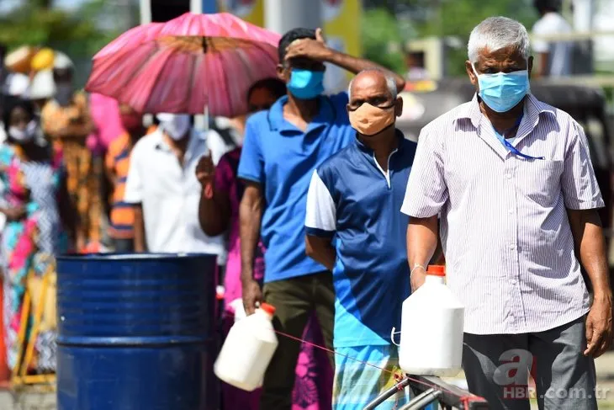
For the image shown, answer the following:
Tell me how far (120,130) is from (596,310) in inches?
577

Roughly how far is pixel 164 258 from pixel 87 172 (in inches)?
530

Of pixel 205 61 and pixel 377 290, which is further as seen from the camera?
pixel 205 61

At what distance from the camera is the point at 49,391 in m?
17.9

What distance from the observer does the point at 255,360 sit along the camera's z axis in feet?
32.8

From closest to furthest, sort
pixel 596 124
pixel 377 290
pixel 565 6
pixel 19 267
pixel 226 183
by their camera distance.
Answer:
pixel 377 290 < pixel 226 183 < pixel 19 267 < pixel 596 124 < pixel 565 6

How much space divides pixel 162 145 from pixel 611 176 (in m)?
8.93

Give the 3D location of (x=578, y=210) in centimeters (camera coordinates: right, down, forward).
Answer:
(95, 2, 985)

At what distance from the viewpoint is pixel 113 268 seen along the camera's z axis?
1217cm

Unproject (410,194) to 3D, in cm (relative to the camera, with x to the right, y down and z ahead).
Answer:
(37, -4, 1015)

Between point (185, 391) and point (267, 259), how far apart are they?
85 centimetres

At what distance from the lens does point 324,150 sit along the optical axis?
13.0m

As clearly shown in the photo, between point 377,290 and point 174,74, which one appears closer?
point 377,290

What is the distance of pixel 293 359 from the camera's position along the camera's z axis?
42.8 feet

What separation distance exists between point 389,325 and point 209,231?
2985 millimetres

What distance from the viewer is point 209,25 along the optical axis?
13.9m

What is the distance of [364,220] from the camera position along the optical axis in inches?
454

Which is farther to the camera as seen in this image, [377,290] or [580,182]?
[377,290]

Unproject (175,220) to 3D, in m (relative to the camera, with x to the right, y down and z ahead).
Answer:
(-0.76, 0.09, 16.17)

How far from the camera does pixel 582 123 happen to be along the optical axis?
84.1ft

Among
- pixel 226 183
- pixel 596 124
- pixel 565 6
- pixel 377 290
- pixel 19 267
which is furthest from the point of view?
pixel 565 6

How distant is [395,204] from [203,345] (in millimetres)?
1602

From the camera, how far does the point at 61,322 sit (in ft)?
41.3
